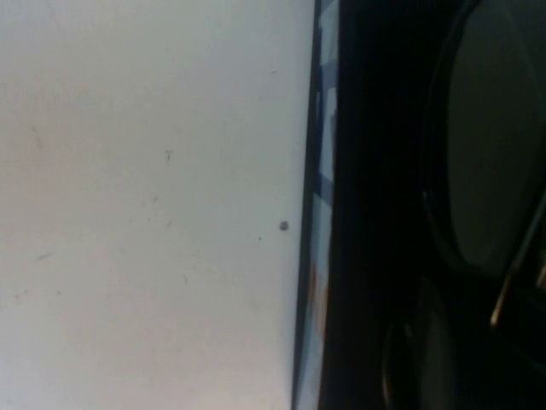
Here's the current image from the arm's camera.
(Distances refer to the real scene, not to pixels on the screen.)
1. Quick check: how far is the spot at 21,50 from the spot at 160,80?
47 mm
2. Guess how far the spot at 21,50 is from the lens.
174 mm
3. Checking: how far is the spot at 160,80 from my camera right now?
176 mm
